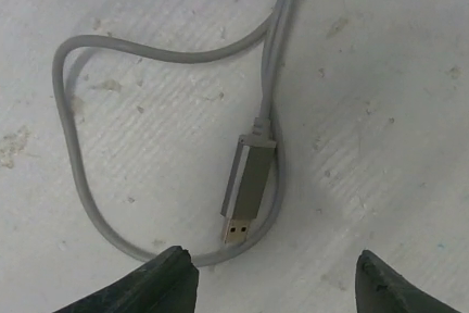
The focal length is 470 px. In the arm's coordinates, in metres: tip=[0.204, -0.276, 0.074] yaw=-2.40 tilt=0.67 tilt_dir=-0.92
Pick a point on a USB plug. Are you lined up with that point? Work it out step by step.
USB plug: pixel (248, 180)
Going straight down, the gripper lands at: (268, 211)
Error right in the image ≈ -0.008 m
Error up in the image ≈ 0.016 m
Image right, in the arm's axes = (cos(yaw), sin(yaw)) = (cos(-2.40), sin(-2.40)) = (-0.737, -0.675)
Image up, in the arm's axes = (-sin(yaw), cos(yaw)) = (0.675, -0.737)
Move = error right × image right + error up × image up = -0.008 × (-0.737, -0.675) + 0.016 × (0.675, -0.737) = (0.017, -0.006) m
Goal = tip + move = (0.204, -0.276) + (0.017, -0.006) = (0.221, -0.282) m
Distance to move = √(0.017² + (-0.006)²) = 0.018 m
Lined up (within 0.02 m)? 0.018 < 0.02, so yes
